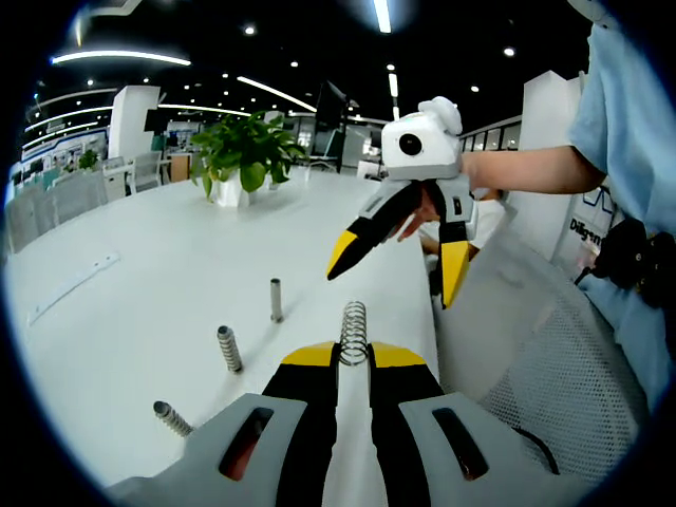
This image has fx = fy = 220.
Q: closer to camera: the point at x=237, y=394 or the spring seen at x=354, y=333?
A: The spring seen at x=354, y=333.
Q: how far away is the bare pin seen at x=276, y=301 from the camera in this shot
Roughly is fine.
A: 24 cm.
Q: Does the camera see the point at x=185, y=121 from a shorter distance than the point at x=232, y=202? True or false?
A: False.
